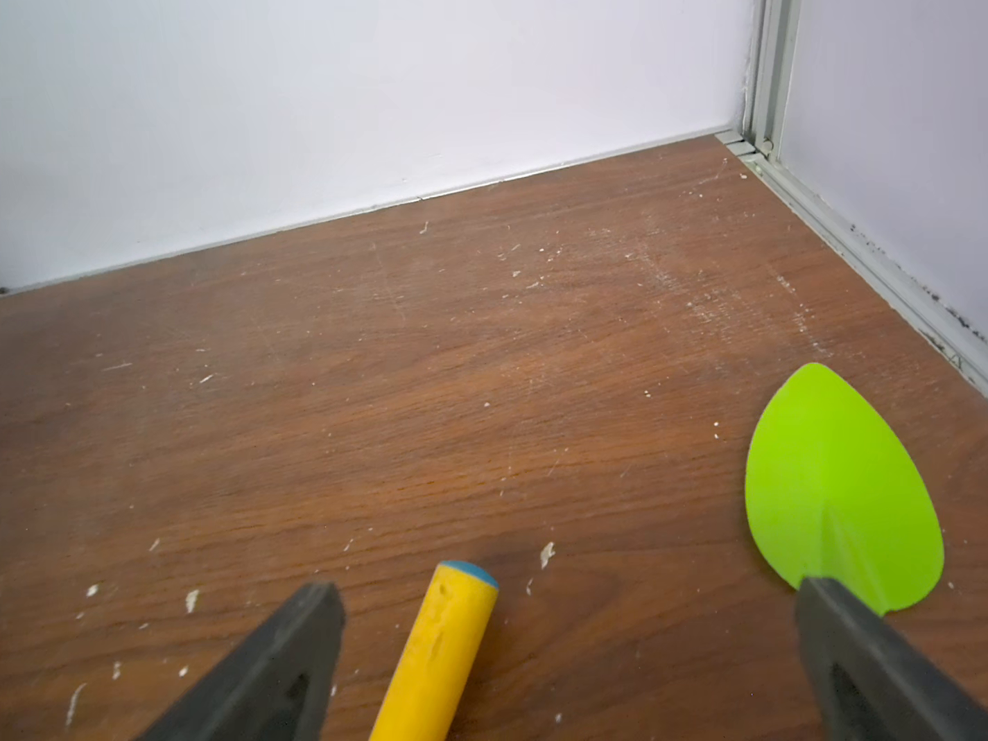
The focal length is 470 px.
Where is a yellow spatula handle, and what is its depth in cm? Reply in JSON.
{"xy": [444, 644], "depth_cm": 17.9}
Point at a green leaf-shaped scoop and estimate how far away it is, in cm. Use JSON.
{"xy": [841, 485], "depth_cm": 22.4}
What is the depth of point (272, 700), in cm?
7.2
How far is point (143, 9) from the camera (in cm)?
37.3
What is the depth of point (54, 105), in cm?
39.6
